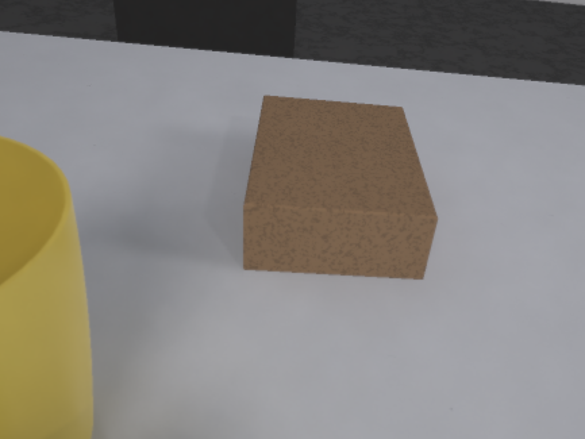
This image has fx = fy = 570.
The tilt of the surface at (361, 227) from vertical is 0°.
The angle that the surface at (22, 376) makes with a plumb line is 3°.
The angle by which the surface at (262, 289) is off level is 0°.
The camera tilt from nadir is 56°.
